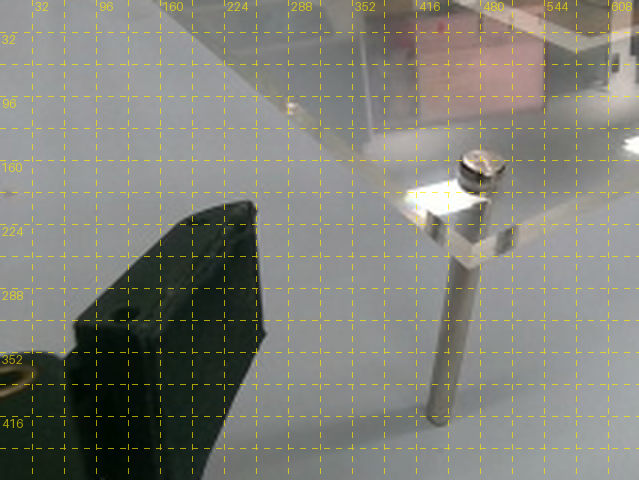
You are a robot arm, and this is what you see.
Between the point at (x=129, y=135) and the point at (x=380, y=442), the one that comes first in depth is the point at (x=380, y=442).
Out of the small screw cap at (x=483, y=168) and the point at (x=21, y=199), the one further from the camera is the point at (x=21, y=199).
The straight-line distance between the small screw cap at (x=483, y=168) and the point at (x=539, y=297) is 8.0 centimetres.
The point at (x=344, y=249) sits 17.5 centimetres from the camera.
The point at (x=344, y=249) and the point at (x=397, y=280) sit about 1.8 centimetres from each other.
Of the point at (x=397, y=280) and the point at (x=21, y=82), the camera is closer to the point at (x=397, y=280).
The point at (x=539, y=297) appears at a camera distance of 17.1 centimetres.
